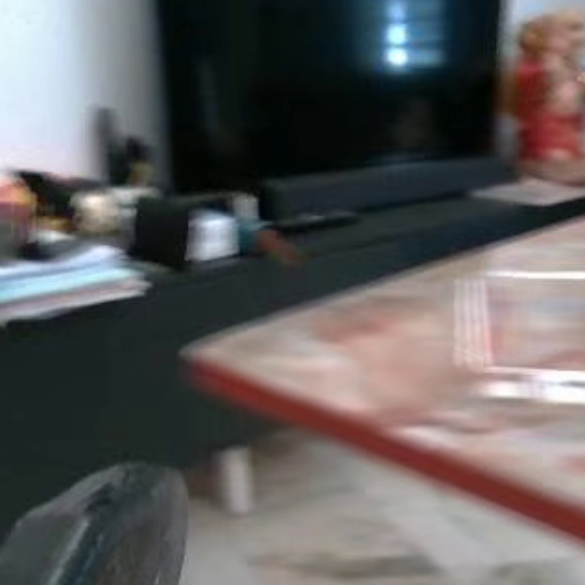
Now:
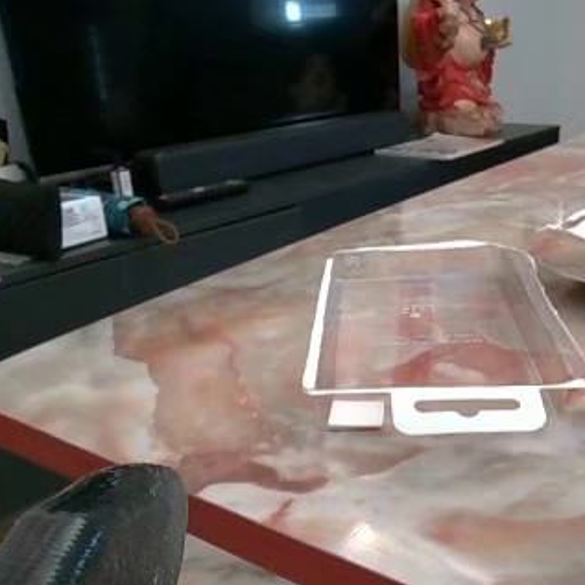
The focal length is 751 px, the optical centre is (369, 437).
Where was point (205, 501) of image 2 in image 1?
[404, 437]
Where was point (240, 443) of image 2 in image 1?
[418, 403]
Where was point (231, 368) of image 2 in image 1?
[399, 353]
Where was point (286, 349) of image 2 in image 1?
[441, 344]
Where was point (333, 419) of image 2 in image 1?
[488, 392]
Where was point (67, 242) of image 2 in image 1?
[204, 257]
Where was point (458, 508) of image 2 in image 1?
out of view
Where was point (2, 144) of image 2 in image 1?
[149, 168]
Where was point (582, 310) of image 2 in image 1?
out of view
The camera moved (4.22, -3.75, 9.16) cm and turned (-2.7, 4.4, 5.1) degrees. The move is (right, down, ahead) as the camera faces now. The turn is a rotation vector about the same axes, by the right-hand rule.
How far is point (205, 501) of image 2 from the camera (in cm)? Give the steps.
Same point in image 1: (404, 437)
Lens distortion: small
Without the rotation = (404, 437) rotated by (2.7, -4.4, -5.1) degrees = (345, 401)
Disparity in x = 345 - 205 = 140 px
Pixels from centre = 345 - 369 = -24 px
Depth = (focal length * move right - pixels from centre * move ahead) / disparity = (751 * 4.22 - (-24) * 9.16) / 140 = (3169.22 - (-219.84)) / 140 = 3389.06 / 140 = 24.2 cm
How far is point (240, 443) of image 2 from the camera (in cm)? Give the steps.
Same point in image 1: (418, 403)
Lens distortion: small
Without the rotation = (418, 403) rotated by (2.7, -4.4, -5.1) degrees = (356, 366)
Disparity in x = 356 - 240 = 116 px
Pixels from centre = 356 - 369 = -13 px
Depth = (focal length * move right - pixels from centre * move ahead) / disparity = (751 * 4.22 - (-13) * 9.16) / 116 = (3169.22 - (-119.08)) / 116 = 3288.3 / 116 = 28.3 cm
